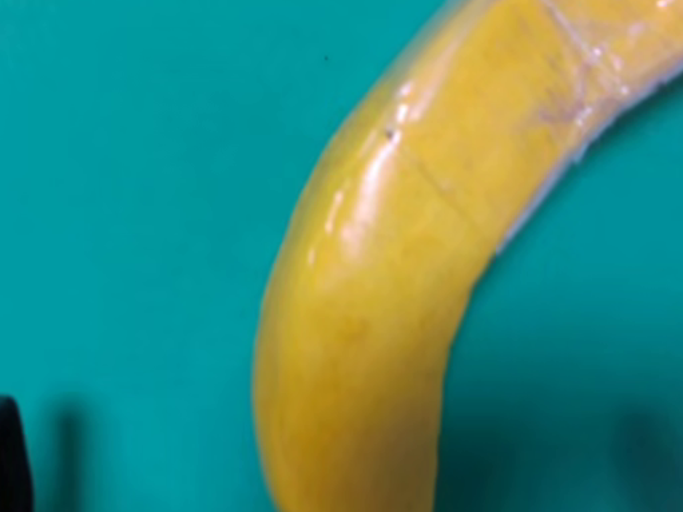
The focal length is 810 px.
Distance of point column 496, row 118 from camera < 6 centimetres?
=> nope
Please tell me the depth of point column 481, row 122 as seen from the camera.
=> 11.9 centimetres
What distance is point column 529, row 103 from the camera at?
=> 12.0 centimetres
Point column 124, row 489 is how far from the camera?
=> 13.2 centimetres
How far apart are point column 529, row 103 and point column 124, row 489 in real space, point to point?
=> 8.7 centimetres
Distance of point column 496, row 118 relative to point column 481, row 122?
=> 0.2 centimetres
